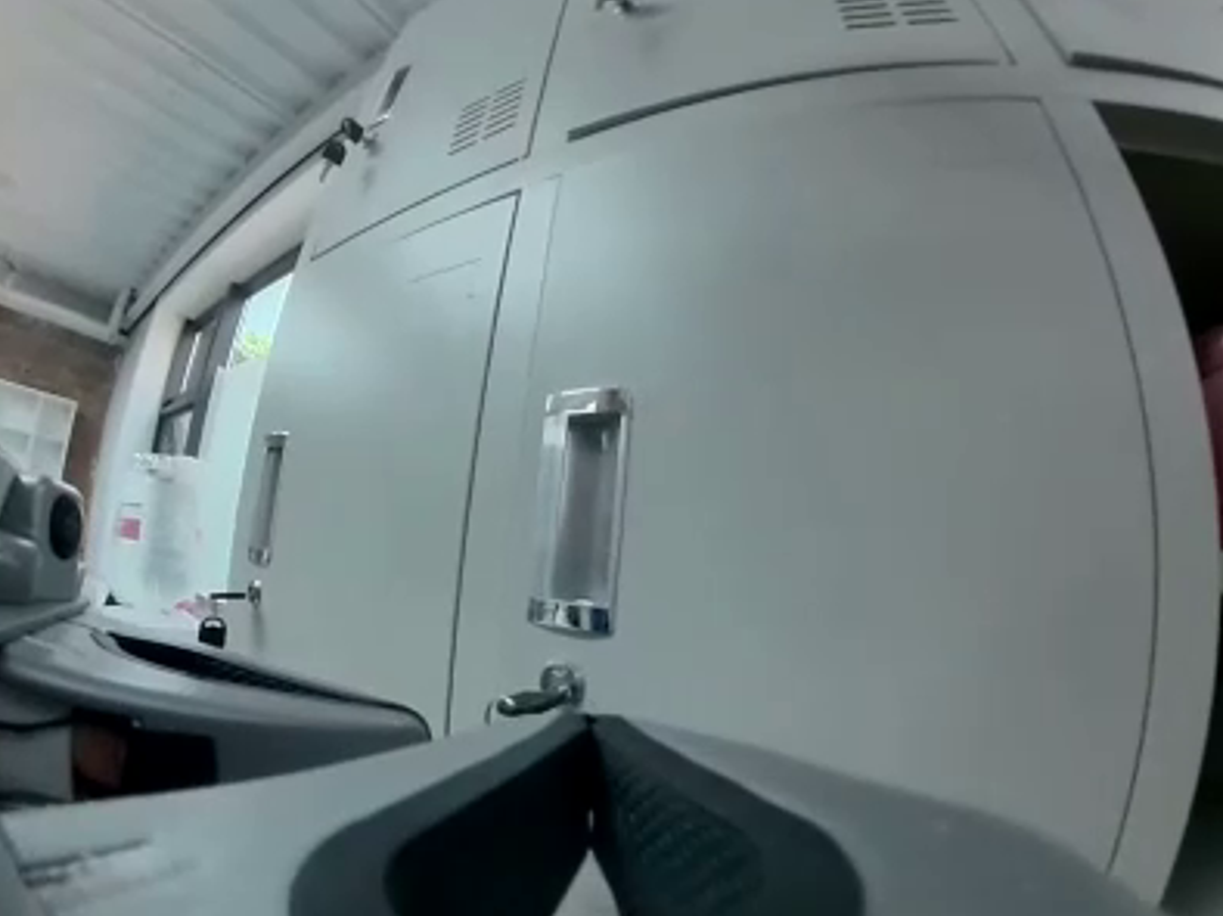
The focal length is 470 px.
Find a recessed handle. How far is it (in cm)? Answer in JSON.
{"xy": [578, 507], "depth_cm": 20.4}
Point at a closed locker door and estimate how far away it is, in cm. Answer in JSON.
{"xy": [842, 430], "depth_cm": 16.2}
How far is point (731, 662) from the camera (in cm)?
16.5
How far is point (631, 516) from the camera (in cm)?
19.3
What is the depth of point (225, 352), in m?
2.359
